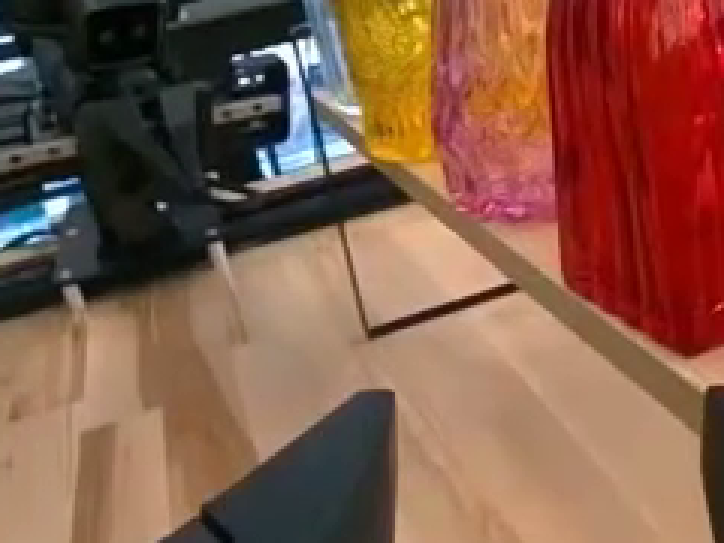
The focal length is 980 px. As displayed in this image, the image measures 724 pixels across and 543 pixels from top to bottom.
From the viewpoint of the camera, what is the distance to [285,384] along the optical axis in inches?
21.41

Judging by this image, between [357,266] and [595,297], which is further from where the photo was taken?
[357,266]

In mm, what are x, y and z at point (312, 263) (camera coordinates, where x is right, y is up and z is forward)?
(-33, 5, 709)

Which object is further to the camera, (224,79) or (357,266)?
(357,266)

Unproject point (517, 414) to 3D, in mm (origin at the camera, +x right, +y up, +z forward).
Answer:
(74, -68, 459)

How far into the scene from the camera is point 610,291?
205 millimetres

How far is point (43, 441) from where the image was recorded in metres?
0.552

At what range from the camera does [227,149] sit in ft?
2.007

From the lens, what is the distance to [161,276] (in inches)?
29.87

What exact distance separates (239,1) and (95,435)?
0.712 m

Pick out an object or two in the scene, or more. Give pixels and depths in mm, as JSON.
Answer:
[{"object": "red vases", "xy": [689, 49], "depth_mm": 175}]

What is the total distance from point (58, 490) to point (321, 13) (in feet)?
0.868

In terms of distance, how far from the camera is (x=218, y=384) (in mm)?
563

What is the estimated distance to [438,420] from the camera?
18.52 inches

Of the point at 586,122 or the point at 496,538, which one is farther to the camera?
the point at 496,538

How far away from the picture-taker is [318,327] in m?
0.606

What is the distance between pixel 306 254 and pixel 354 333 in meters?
0.159

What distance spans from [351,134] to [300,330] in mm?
207
